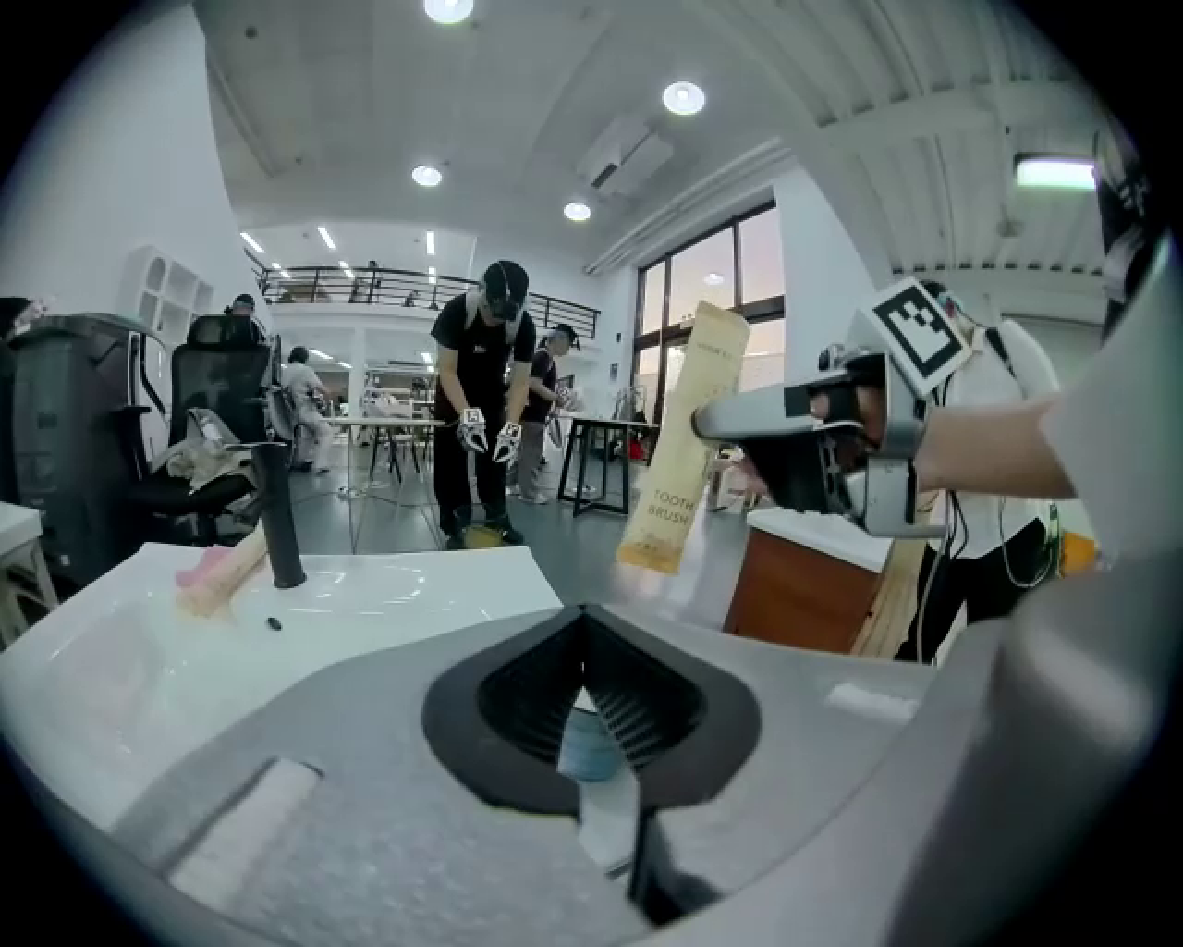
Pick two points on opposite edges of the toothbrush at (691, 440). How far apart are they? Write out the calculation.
Physical size ≈ 4.0 cm
Edges: (661, 431), (714, 448)
Size in the image = √((714 - 661)² + (448 - 431)²) = 56 px
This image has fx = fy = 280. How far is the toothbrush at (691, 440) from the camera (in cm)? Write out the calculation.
Distance = focal length × physical size / size in the image = 280 × 4.0 / 56 = 20.0 cm
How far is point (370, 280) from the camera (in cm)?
408.7
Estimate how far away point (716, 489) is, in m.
2.825
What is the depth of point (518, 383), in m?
1.286
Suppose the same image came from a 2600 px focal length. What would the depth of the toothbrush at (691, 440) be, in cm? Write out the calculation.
Distance = focal length × physical size / size in the image = 2600 × 4.0 / 56 = 185.7 cm
